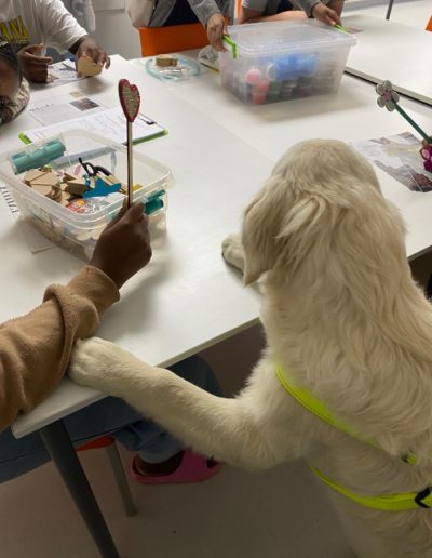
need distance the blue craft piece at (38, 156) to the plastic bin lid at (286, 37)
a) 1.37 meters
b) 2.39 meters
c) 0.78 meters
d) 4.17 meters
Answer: c) 0.78 meters
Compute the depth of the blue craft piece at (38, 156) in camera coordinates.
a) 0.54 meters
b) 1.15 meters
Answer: b) 1.15 meters
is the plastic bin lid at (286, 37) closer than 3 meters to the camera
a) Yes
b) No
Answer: a) Yes
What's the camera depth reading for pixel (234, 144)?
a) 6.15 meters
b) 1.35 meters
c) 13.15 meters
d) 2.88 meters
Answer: b) 1.35 meters
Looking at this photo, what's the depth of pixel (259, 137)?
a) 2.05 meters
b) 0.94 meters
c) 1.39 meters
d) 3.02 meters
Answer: c) 1.39 meters
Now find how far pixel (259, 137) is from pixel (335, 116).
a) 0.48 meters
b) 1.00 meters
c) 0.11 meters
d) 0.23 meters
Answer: d) 0.23 meters
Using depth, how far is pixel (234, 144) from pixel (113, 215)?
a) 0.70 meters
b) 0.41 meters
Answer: b) 0.41 meters
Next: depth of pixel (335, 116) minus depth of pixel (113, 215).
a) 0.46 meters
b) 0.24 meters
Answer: a) 0.46 meters
